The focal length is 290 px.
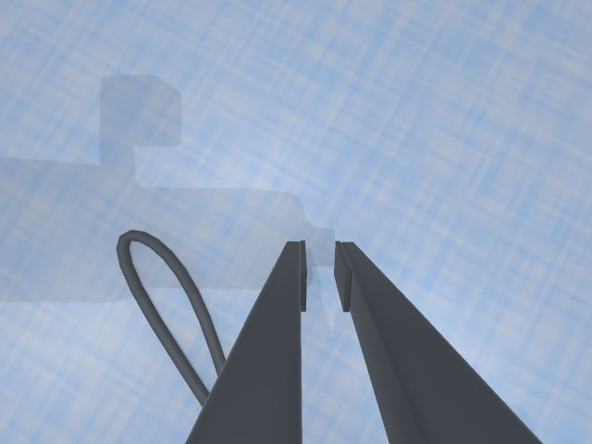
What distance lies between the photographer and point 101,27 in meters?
0.16

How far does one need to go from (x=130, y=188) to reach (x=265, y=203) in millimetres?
69

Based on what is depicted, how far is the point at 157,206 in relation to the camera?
0.484ft

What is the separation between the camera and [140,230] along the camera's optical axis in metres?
0.15

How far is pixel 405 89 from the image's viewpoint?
151 mm

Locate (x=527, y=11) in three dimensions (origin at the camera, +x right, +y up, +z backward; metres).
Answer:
(0.122, 0.111, -0.154)

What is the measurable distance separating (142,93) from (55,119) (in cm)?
4.7

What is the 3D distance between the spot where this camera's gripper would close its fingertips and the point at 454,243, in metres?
0.07

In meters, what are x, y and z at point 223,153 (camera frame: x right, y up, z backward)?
(-0.037, 0.035, -0.149)

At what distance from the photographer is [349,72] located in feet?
0.50

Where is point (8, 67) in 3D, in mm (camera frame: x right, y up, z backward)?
(-151, 82, -154)

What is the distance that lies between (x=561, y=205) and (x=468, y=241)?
50 mm

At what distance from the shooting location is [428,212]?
0.478 ft

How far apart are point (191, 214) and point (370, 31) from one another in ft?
0.43

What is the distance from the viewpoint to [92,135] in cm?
15.1

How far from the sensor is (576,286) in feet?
0.47

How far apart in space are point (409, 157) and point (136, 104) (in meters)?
0.14

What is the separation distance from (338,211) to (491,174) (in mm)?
79

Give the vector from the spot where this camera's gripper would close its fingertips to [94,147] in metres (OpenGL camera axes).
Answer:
(-0.114, 0.055, -0.018)

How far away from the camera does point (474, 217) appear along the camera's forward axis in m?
0.14

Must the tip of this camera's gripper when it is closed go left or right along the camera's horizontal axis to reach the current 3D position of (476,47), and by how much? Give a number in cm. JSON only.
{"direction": "right", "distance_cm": 8.3}
